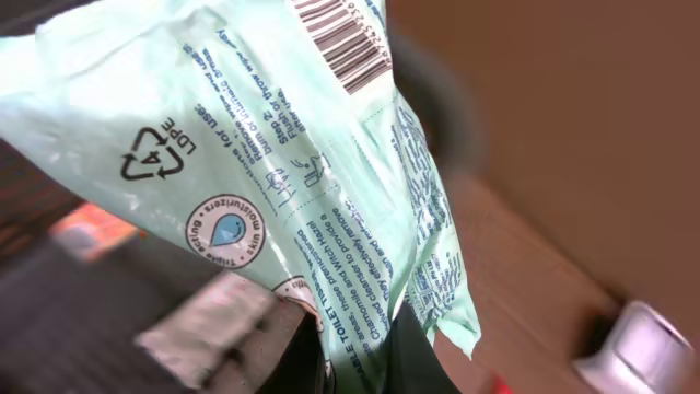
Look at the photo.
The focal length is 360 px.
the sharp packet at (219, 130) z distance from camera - 3 in
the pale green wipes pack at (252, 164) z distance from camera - 3 in
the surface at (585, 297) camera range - 24 in
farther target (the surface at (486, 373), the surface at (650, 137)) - The surface at (486, 373)
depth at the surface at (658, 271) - 21 in
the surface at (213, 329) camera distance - 14 in
